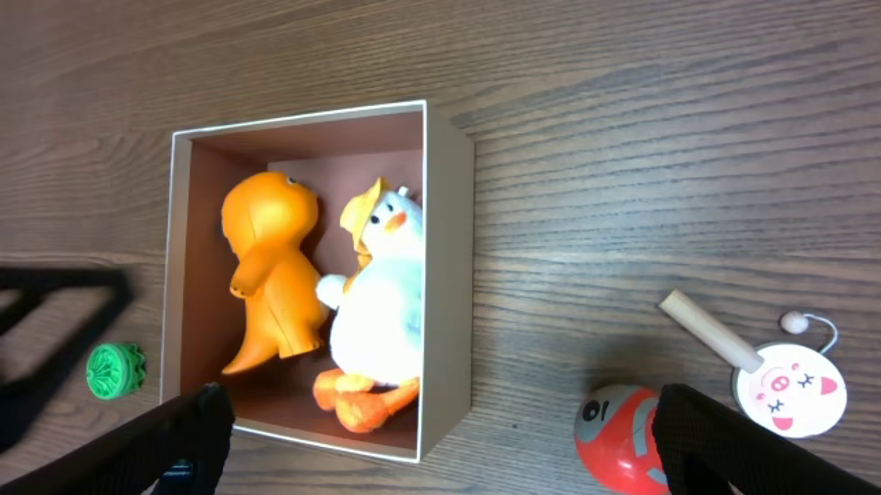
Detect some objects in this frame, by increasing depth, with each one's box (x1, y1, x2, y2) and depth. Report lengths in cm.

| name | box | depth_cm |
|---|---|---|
| red toy ball | [574, 385, 669, 495] | 22.5 |
| pig face drum toy | [659, 290, 847, 439] | 23.8 |
| white duck plush toy | [314, 177, 425, 433] | 26.1 |
| orange dinosaur toy | [222, 172, 328, 374] | 31.3 |
| cardboard box | [161, 100, 474, 462] | 35.2 |

